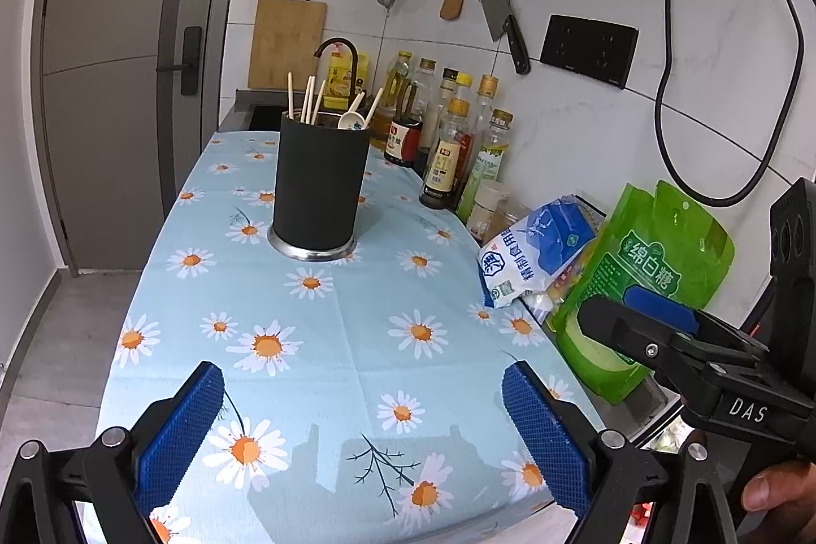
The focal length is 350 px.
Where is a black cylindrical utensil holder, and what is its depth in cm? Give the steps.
Position in the image: (320, 185)
Endpoints: (274, 186), (358, 197)
Apparent size = sqrt((358 - 274)**2 + (197 - 186)**2) = 85 px
Actual size ~ 10.0 cm
Depth = focal length * actual size / apparent size = 350 * 10.0 / 85 = 41.2 cm
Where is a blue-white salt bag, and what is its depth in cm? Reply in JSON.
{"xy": [534, 247], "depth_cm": 41.4}
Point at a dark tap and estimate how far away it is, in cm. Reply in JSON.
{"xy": [354, 70], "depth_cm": 106.4}
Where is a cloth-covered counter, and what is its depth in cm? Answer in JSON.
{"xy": [342, 343], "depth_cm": 32.4}
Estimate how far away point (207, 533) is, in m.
0.160
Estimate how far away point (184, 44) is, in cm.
97.6
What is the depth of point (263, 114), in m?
1.144
